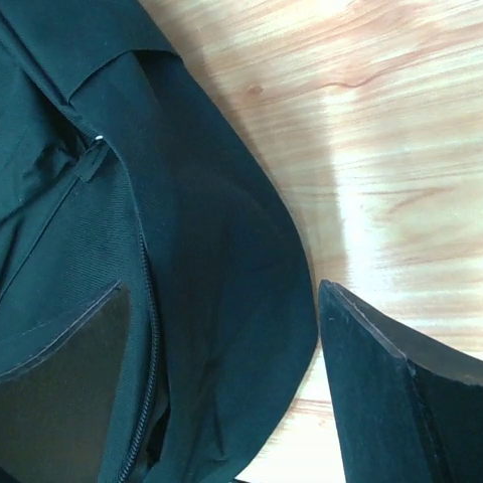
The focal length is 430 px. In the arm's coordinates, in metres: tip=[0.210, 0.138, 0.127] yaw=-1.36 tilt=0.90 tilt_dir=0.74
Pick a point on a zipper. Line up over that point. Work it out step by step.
Zipper: at (143, 422)
Spot straight below the gripper: (326, 245)
Error right in the image ~ -0.036 m
Error up in the image ~ -0.062 m
Image right, in the arm's axes = (cos(yaw), sin(yaw)) = (cos(-1.36), sin(-1.36)) = (0.209, -0.978)
Image up, in the arm's axes = (-sin(yaw), cos(yaw)) = (0.978, 0.209)
Move = error right * image right + error up * image up = -0.036 * (0.209, -0.978) + (-0.062) * (0.978, 0.209) = (-0.068, 0.022) m
Goal = tip + move = (0.210, 0.138) + (-0.068, 0.022) = (0.142, 0.160) m
Length of the move = sqrt((-0.068)**2 + 0.022**2) = 0.071 m
Already lined up (within 0.02 m)? 0.071 >= 0.02, so no
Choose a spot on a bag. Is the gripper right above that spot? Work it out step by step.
Bag: at (74, 180)
Spot straight below the gripper: (326, 245)
Error right in the image ~ -0.121 m
Error up in the image ~ 0.038 m
Image right, in the arm's axes = (cos(yaw), sin(yaw)) = (cos(-1.36), sin(-1.36)) = (0.209, -0.978)
Image up, in the arm's axes = (-sin(yaw), cos(yaw)) = (0.978, 0.209)
Move = error right * image right + error up * image up = -0.121 * (0.209, -0.978) + 0.038 * (0.978, 0.209) = (0.012, 0.126) m
Goal = tip + move = (0.210, 0.138) + (0.012, 0.126) = (0.222, 0.264) m
Length of the move = sqrt(0.012**2 + 0.126**2) = 0.127 m
Lined up (within 0.02 m)? 0.127 >= 0.02, so no
